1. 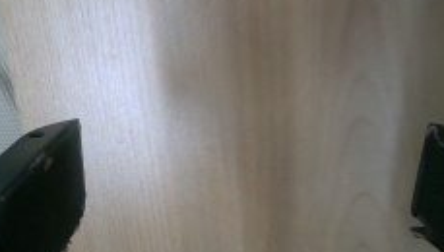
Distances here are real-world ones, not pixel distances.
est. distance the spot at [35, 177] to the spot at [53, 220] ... 1.2 centimetres
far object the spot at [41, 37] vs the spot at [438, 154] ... The spot at [41, 37]
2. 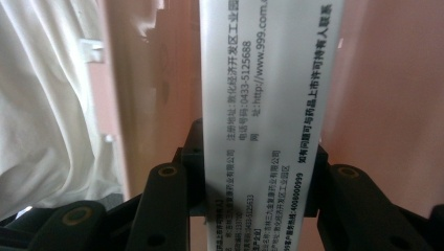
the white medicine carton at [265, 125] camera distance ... 6.5 centimetres
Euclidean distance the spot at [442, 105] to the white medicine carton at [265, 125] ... 23.5 centimetres
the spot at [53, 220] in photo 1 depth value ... 8.1 centimetres
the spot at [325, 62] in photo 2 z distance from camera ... 5.7 centimetres
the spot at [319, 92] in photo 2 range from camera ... 6.0 centimetres
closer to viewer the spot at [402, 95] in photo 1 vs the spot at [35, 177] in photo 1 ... The spot at [35, 177] in photo 1
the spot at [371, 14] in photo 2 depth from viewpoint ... 18.1 centimetres
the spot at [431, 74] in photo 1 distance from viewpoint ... 15.1 centimetres
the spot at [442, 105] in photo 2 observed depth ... 20.5 centimetres
